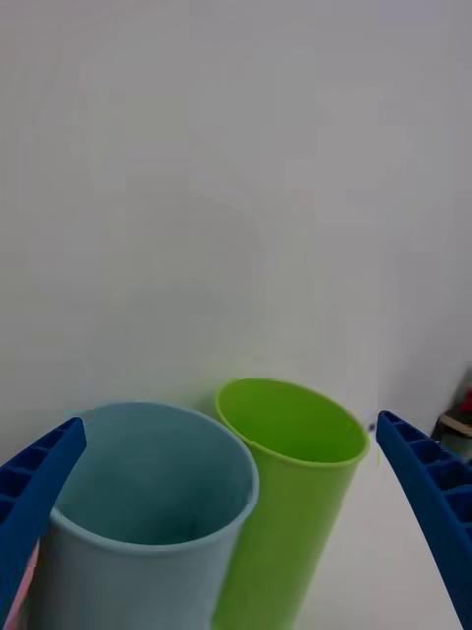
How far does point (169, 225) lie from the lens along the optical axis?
34.1 cm

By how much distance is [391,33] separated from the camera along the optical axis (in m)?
0.46

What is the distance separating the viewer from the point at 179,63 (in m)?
0.30

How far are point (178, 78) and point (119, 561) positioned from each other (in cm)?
33.7

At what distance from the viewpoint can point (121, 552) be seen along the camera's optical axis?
0.703 ft

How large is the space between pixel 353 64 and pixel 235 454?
0.43 meters

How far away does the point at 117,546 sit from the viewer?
214mm

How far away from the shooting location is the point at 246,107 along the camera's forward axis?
1.160 ft

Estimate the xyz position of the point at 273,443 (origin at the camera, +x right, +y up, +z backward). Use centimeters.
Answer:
(5.0, -16.1, -49.3)

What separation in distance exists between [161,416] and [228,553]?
0.456 ft

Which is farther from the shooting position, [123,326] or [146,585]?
[123,326]

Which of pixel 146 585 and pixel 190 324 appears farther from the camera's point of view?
pixel 190 324

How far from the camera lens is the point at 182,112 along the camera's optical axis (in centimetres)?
31.3

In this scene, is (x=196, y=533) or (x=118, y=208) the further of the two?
(x=196, y=533)

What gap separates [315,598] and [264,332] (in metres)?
0.32

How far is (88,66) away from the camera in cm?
25.6

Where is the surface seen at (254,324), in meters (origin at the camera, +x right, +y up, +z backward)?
(0.024, -0.009, -0.471)

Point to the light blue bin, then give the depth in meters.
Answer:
(147,532), 0.392 meters
